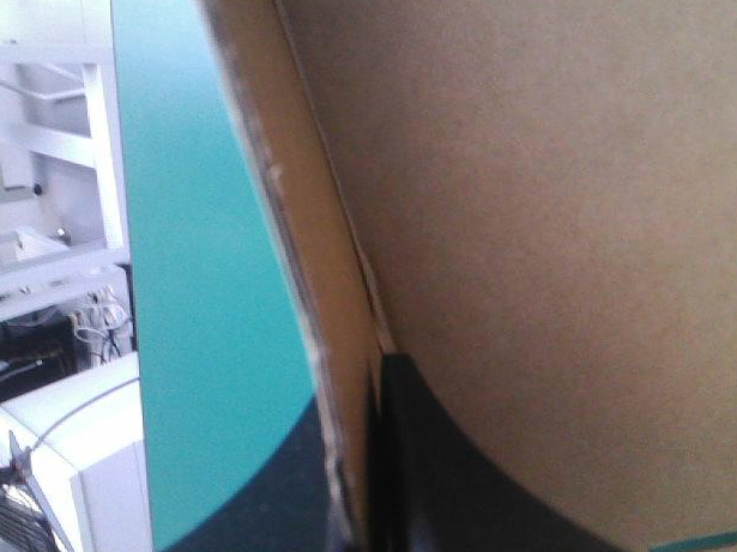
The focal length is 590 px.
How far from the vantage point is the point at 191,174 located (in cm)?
39.5

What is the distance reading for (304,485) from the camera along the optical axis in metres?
0.075

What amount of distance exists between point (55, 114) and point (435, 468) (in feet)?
8.149

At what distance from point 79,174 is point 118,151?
625 millimetres

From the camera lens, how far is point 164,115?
396mm

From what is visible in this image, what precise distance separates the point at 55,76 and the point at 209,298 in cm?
205.9

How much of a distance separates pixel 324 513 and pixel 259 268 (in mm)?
315

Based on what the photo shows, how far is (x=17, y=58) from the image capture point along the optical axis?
4.836ft

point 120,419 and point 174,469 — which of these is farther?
point 120,419

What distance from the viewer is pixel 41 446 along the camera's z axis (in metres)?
1.453

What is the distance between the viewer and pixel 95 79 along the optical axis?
166.0cm

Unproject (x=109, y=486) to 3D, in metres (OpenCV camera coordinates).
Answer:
(-0.600, 0.488, 1.414)

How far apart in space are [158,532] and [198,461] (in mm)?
145

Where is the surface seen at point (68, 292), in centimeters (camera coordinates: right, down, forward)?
(-95.2, 5.2, 190.0)

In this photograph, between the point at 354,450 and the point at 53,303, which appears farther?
the point at 53,303

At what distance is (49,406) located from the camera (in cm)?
162.3

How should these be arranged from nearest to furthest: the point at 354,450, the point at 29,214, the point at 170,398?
the point at 354,450 < the point at 170,398 < the point at 29,214

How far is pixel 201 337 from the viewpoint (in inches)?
17.46

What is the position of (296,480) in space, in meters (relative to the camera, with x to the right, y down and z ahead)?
(-0.009, 0.026, 0.076)

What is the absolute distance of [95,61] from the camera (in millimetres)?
1621

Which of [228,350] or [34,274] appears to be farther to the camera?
[34,274]

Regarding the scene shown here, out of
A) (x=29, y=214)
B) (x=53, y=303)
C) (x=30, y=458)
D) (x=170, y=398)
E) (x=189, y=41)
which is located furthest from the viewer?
(x=29, y=214)

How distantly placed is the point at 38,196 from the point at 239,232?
2.574 m
